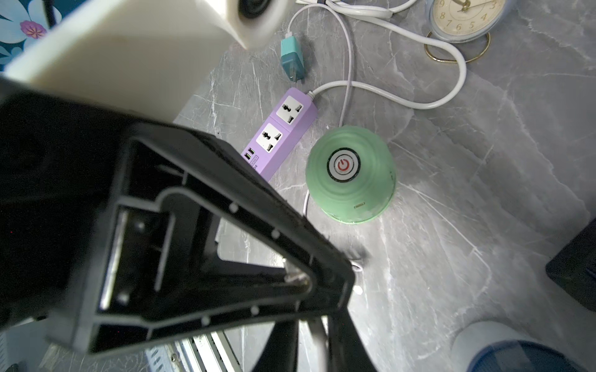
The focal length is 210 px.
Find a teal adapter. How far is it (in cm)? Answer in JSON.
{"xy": [292, 61], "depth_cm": 32.0}
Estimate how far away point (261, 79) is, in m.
0.386
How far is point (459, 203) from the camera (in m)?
0.243
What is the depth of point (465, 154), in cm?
25.1
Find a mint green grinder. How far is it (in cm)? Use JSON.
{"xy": [350, 166], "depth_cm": 18.0}
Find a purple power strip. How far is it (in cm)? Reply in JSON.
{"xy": [292, 117], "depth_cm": 30.9}
